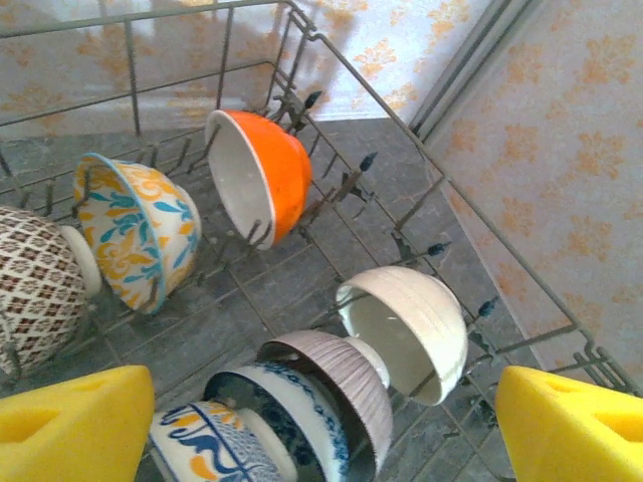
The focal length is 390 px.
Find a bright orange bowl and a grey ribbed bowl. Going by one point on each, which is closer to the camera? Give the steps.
Bright orange bowl: pixel (266, 171), depth ≈ 27.6 cm
Grey ribbed bowl: pixel (337, 388), depth ≈ 23.2 cm
Comparison: 23.2 < 27.6
Answer: grey ribbed bowl
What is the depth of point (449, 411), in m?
0.389
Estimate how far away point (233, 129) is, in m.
0.323
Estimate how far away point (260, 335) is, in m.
0.367
